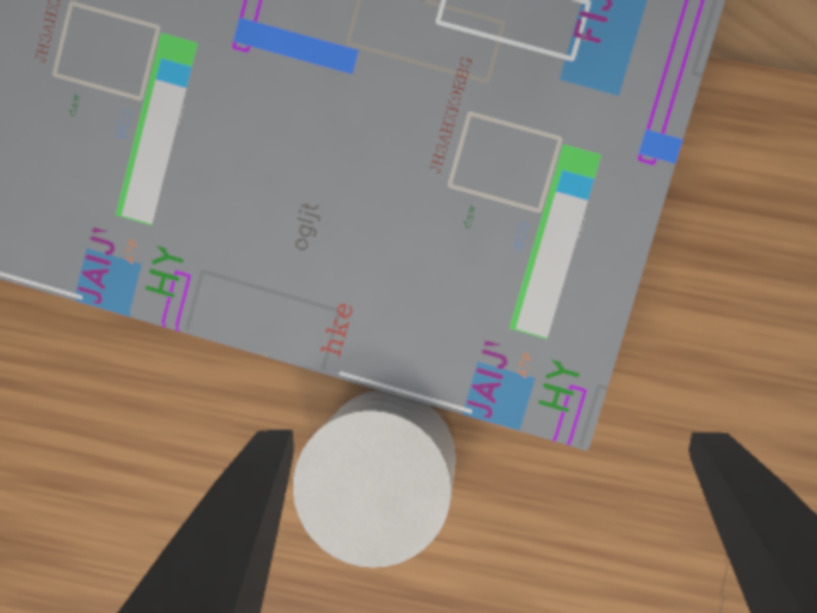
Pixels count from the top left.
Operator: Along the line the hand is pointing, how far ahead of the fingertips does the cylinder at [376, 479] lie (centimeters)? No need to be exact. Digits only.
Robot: 4
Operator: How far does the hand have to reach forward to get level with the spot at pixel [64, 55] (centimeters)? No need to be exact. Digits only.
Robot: 8
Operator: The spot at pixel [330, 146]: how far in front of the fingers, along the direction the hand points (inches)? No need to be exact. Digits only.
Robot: 3
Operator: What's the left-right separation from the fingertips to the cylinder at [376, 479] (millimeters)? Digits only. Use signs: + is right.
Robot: -22
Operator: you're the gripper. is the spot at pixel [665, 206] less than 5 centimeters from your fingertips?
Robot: No.
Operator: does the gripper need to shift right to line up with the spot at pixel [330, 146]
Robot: No.
